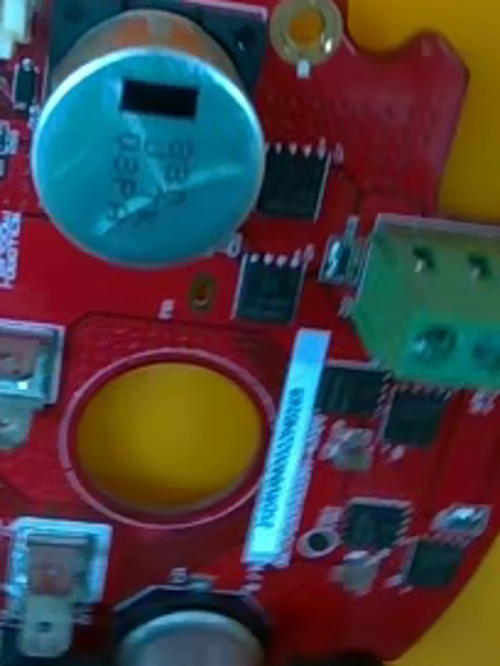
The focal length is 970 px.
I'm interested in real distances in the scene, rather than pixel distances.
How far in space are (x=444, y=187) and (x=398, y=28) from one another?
0.61 inches

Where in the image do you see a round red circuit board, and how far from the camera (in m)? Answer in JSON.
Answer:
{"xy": [373, 451], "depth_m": 0.099}

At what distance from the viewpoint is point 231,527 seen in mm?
103

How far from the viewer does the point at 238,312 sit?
90 mm

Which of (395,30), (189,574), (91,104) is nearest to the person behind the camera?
(91,104)

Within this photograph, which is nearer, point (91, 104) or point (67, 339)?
point (91, 104)

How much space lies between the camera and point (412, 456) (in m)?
0.100

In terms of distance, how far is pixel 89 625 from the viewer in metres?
0.107

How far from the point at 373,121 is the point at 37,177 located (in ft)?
0.104

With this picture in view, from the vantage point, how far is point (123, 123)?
0.063 m

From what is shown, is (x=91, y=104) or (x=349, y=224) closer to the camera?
(x=91, y=104)

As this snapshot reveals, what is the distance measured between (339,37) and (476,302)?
0.025 meters

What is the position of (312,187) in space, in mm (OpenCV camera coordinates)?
(5, -13, 85)

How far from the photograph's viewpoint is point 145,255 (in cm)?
6.9

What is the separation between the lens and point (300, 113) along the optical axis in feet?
0.267

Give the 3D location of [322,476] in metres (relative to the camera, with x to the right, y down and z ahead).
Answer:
(0.007, 0.014, 0.101)

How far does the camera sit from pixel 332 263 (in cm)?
8.8

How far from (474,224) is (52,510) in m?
0.050
